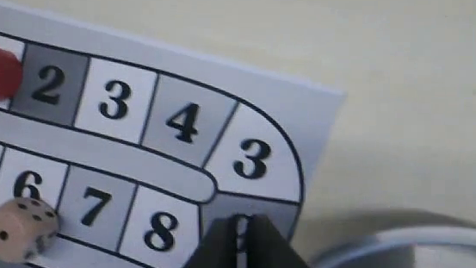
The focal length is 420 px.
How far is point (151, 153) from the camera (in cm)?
24.7
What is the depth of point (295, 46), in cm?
22.8
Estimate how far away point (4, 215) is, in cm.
23.5
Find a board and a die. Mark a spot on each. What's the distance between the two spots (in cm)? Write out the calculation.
Board: pixel (149, 140), depth ~ 24.7 cm
Die: pixel (21, 228), depth ~ 23.3 cm
Difference across the image ~ 8.3 cm
Depth difference = 24.7 - 23.3 = 1.4 cm
Distance = sqrt(difference across the image**2 + depth difference**2) = sqrt(8.3**2 + 1.4**2) = 8.4 cm
